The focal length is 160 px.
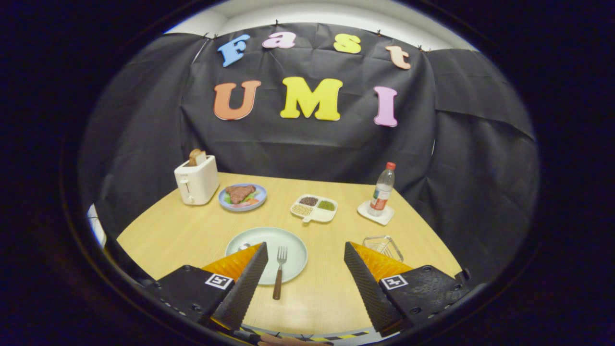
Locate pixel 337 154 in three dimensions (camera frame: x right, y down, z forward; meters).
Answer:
(0.152, -0.162, 0.929)

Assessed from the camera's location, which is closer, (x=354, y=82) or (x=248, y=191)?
(x=248, y=191)

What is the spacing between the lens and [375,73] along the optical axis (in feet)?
2.33

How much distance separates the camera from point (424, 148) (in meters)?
0.83

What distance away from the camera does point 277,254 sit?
331 millimetres

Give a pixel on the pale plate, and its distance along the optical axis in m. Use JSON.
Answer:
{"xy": [290, 240], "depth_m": 0.376}

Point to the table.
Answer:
[331,298]

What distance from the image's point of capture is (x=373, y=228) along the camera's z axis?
45.9cm

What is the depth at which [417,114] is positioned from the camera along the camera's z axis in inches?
30.25

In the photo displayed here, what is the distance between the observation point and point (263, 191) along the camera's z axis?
0.62 m

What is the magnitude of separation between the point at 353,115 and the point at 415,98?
0.50m

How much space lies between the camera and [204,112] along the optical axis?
73.5 centimetres

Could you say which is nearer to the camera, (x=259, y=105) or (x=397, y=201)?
(x=397, y=201)

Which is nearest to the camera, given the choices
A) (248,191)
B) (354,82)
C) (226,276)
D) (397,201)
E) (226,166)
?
(226,276)

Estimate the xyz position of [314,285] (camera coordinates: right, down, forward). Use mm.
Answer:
(5, 264, 251)

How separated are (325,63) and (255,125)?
2.045 ft

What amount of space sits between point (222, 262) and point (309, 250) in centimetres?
32.1

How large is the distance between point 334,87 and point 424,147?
0.74 metres

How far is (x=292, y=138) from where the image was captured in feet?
2.89
